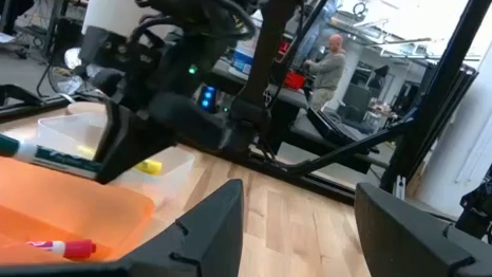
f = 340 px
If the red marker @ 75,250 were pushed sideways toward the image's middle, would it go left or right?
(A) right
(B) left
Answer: A
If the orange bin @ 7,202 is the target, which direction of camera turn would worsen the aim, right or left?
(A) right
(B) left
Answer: A
